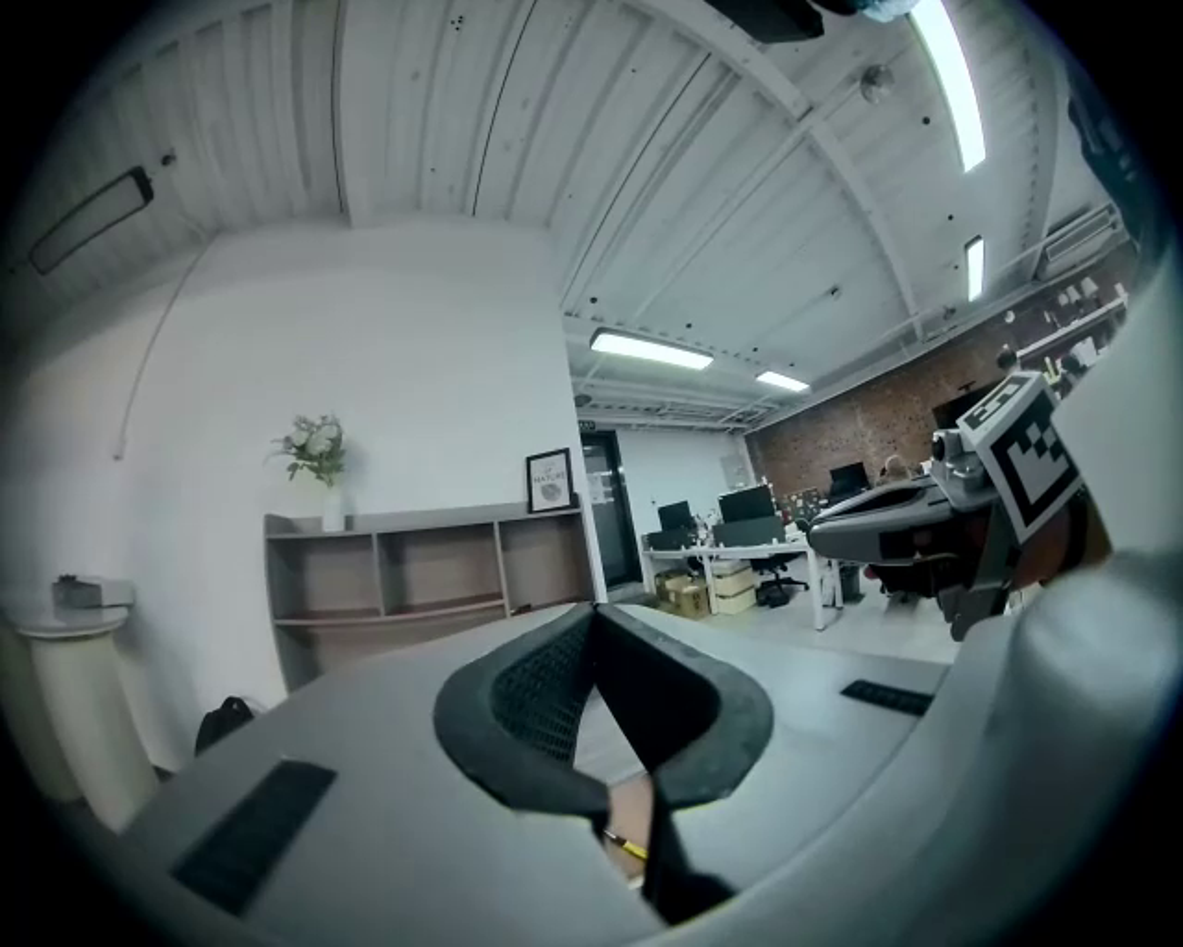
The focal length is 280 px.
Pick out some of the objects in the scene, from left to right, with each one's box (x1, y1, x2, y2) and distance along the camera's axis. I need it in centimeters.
- grey wooden shelf: [262, 503, 593, 690], 56.3 cm
- black computer monitor: [658, 501, 697, 531], 361.2 cm
- cardboard box: [673, 584, 710, 620], 294.7 cm
- black computer monitor: [719, 485, 776, 523], 246.2 cm
- black office chair: [752, 520, 810, 609], 277.5 cm

